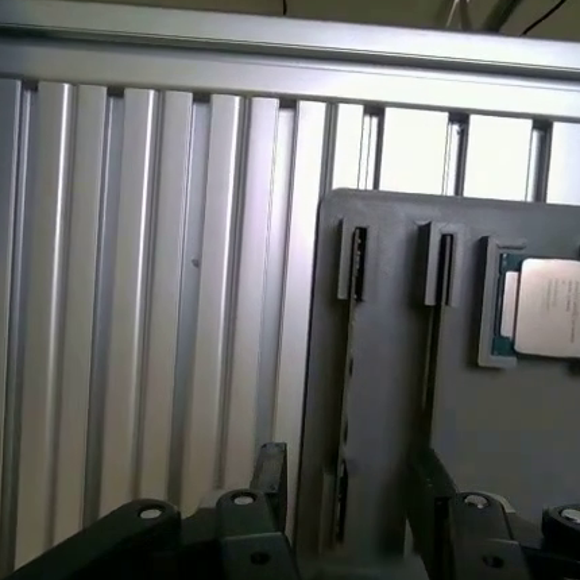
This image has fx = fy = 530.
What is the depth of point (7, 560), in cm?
25.6
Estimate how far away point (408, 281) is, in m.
0.242
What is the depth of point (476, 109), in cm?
24.7
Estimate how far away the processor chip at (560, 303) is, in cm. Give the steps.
Physical span ≈ 4.2 cm
Opposite edges: (557, 356), (564, 260)
Span in pixels = √((564 - 557)² + (356 - 260)²) = 96 px
Depth = focal length × physical span / span in pixels = 530 × 4.2 / 96 = 23.2 cm
